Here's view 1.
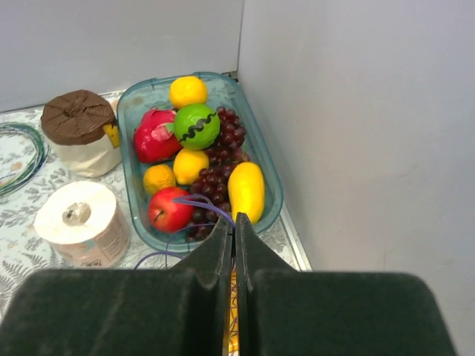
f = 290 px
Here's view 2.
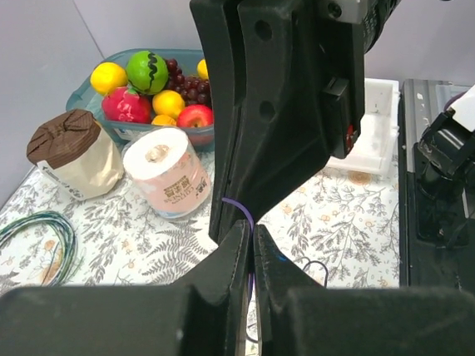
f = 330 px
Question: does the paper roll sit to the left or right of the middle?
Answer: left

